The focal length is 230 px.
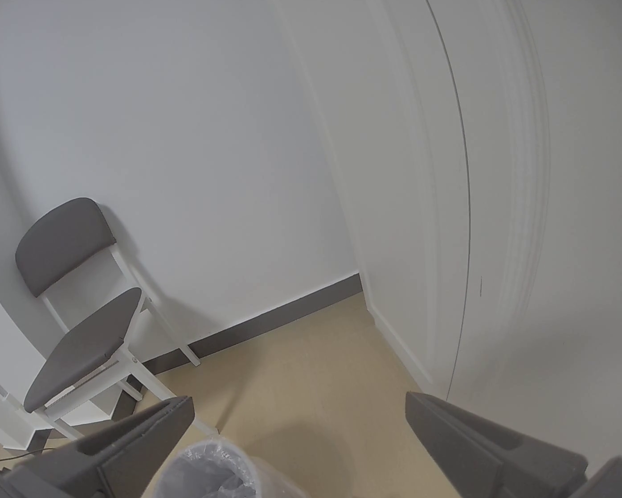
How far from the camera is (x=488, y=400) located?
0.731ft

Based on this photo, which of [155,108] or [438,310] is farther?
[155,108]

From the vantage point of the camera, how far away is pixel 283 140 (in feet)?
2.296

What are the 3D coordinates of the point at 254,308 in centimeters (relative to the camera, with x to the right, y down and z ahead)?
(-22.4, 23.1, 87.0)

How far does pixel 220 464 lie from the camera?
29.0 cm

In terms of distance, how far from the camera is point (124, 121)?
53.9cm

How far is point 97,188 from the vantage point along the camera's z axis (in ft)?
1.869

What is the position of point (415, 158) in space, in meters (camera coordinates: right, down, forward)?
(0.119, -0.106, 0.248)

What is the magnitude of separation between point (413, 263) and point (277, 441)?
0.568 meters

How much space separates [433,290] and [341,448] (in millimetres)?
452

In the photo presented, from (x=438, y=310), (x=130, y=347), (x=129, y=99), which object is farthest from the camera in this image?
(x=130, y=347)

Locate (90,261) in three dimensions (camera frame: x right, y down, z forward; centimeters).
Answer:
(-79.1, 1.4, 61.5)

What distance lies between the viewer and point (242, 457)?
0.887ft

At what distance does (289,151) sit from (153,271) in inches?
24.63

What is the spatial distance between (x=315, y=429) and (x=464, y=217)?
1.969 feet

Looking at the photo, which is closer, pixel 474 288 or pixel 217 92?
pixel 474 288

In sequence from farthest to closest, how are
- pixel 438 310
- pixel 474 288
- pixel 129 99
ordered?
pixel 129 99
pixel 438 310
pixel 474 288

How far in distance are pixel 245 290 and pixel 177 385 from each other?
514mm

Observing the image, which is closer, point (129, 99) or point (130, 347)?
point (129, 99)

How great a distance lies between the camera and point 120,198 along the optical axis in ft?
1.992

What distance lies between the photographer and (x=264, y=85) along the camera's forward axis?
24.73 inches

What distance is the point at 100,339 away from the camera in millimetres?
369

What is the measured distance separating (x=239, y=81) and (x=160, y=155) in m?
0.325
